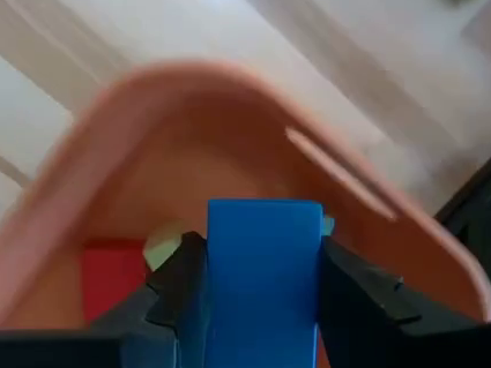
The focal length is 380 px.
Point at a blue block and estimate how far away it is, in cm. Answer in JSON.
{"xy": [263, 232], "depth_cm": 9.3}
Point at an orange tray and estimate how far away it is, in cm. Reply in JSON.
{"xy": [190, 137], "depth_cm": 17.6}
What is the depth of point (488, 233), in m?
0.17
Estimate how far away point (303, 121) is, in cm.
10.6
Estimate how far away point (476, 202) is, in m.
0.18
